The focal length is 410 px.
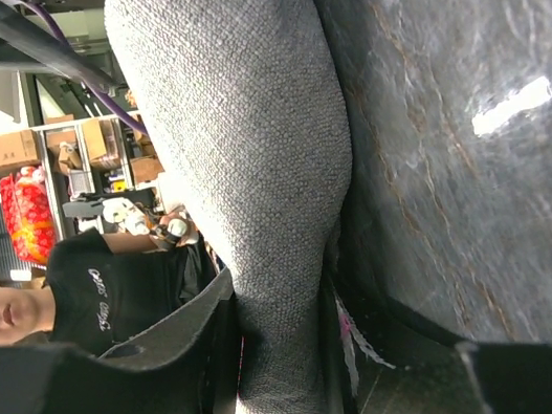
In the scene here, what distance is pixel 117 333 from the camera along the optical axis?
0.95 meters

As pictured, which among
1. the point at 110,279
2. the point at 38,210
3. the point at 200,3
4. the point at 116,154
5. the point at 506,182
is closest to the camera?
the point at 506,182

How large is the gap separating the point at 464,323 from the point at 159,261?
1049 mm

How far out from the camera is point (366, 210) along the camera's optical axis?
0.11 metres

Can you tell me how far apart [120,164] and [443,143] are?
356.9 cm

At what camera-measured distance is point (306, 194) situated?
103 millimetres

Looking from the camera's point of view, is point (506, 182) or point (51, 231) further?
point (51, 231)

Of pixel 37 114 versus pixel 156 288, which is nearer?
pixel 156 288

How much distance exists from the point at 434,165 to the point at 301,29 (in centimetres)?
4.9

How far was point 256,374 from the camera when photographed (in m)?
0.12

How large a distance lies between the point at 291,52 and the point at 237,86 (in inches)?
0.61

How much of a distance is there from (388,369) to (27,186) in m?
3.56

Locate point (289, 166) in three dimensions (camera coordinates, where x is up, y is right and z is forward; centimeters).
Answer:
(1.0, 0.3, 10.0)

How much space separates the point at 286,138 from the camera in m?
0.10

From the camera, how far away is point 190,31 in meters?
0.09

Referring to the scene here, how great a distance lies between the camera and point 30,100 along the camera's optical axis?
3244 millimetres

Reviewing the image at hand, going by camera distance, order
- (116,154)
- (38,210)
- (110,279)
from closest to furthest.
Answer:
1. (110,279)
2. (38,210)
3. (116,154)

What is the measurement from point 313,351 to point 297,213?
0.04 m

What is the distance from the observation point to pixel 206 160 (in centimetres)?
10.1

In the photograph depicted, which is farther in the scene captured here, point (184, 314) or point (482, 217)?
point (184, 314)

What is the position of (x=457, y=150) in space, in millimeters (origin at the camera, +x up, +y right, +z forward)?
(10, 31, 70)

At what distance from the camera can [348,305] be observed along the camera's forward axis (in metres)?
0.10

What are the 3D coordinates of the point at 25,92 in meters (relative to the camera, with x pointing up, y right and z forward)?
(0.881, -1.932, 3.197)
